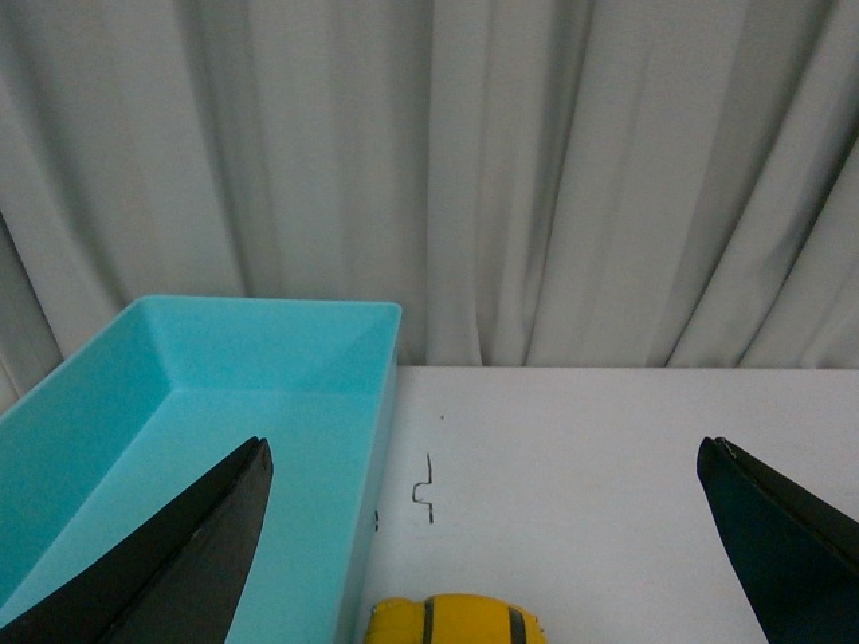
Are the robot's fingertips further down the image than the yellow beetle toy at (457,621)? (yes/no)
no

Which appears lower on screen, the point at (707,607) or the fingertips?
the point at (707,607)

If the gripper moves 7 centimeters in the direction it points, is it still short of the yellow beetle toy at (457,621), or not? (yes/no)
yes

